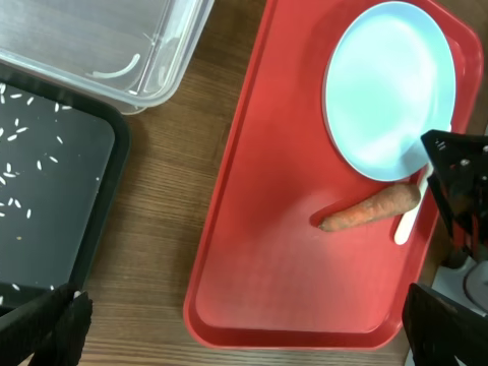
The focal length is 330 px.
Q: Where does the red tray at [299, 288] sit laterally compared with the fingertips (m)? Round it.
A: To line the gripper up with the red tray at [299, 288], it needs to move 0.06 m right.
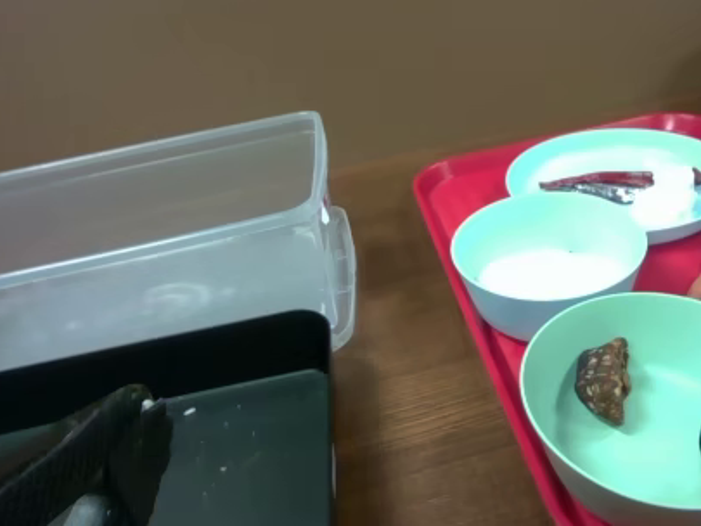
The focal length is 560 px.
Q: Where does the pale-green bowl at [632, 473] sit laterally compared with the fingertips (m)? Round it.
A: To line the gripper up with the pale-green bowl at [632, 473], it needs to move 0.09 m right.
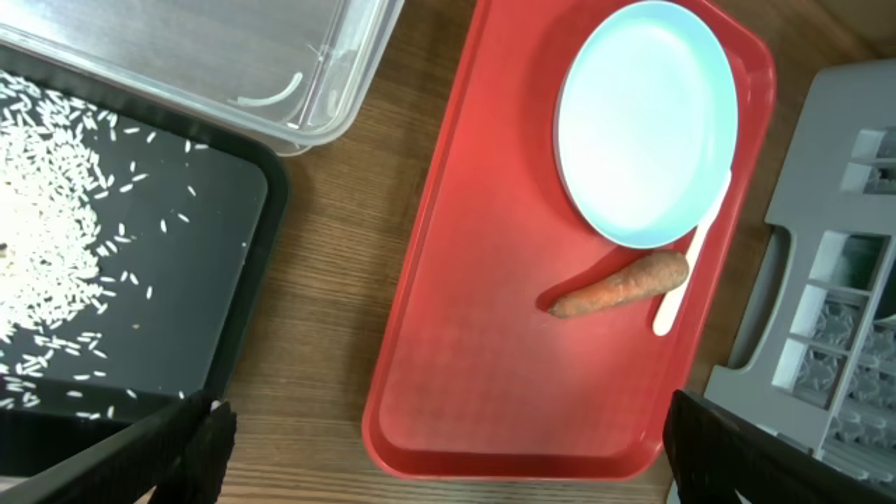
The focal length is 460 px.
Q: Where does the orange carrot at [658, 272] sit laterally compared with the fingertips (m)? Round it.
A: To line the gripper up with the orange carrot at [658, 272], it needs to move 0.17 m right.
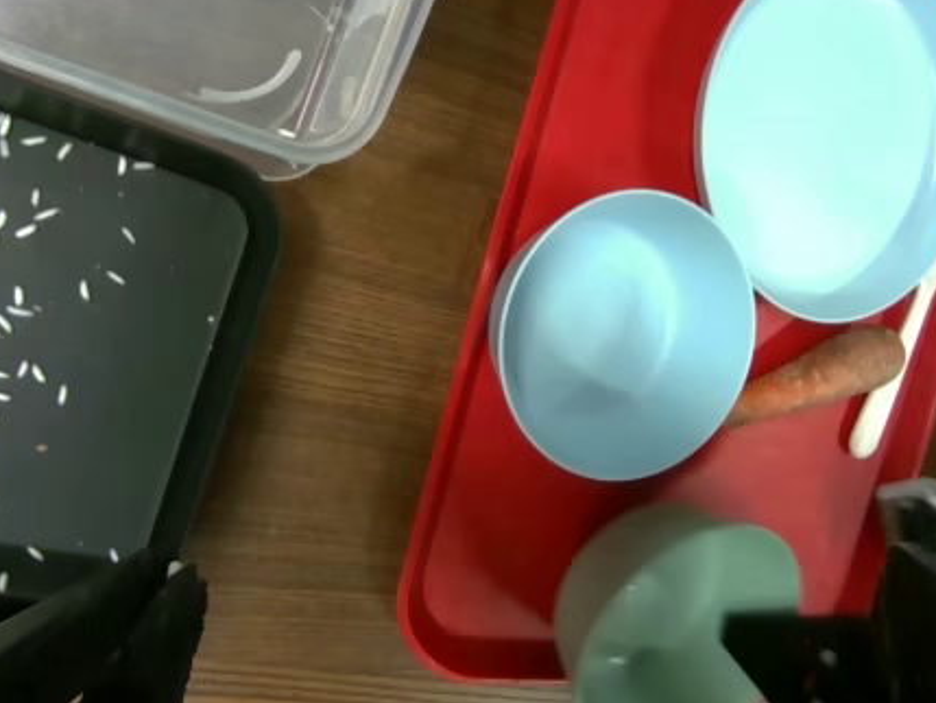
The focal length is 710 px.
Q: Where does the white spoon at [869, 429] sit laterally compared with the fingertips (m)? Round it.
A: To line the gripper up with the white spoon at [869, 429], it needs to move 0.19 m right.
